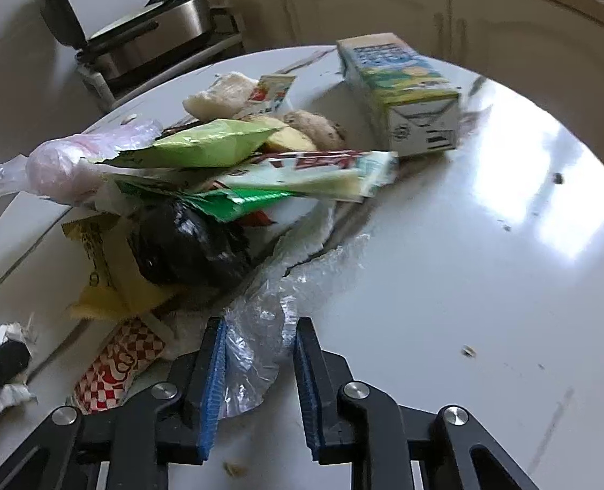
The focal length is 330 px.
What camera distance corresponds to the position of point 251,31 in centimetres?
88.7

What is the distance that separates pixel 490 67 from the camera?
0.484 metres

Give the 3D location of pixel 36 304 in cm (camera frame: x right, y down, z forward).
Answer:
(-18.5, 4.2, 17.6)

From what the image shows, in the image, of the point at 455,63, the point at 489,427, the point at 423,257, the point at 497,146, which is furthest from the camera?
the point at 455,63

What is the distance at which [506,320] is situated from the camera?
0.129 meters

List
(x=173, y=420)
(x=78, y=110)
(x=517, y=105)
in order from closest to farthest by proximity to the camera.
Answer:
(x=173, y=420) → (x=517, y=105) → (x=78, y=110)

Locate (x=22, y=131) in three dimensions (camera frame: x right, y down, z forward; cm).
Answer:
(-91.0, -39.0, 76.2)

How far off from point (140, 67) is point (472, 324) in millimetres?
902

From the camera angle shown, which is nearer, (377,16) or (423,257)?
(423,257)

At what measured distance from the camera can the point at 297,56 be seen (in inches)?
12.60

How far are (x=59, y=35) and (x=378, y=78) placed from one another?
91.3cm

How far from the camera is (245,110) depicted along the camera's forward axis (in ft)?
0.714

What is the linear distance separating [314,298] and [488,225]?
10.3 centimetres

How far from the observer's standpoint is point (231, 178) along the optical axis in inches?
5.18

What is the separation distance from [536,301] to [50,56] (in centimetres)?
123.7

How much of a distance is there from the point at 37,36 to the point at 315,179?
114.3 centimetres

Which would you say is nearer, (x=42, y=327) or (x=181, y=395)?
(x=181, y=395)

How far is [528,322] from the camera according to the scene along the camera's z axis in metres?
0.125

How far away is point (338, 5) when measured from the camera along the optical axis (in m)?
0.624

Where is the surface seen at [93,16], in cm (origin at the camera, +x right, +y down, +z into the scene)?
(-64.2, -75.7, 72.5)

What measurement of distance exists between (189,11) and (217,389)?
927 millimetres

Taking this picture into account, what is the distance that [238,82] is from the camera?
22.1 centimetres

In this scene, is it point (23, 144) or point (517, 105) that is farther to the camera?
point (23, 144)
